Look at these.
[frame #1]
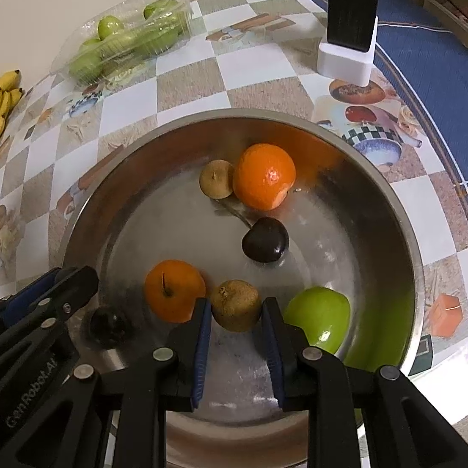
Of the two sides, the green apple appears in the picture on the right.
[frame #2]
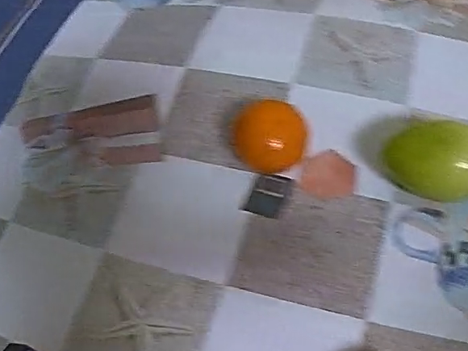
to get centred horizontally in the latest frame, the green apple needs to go left.
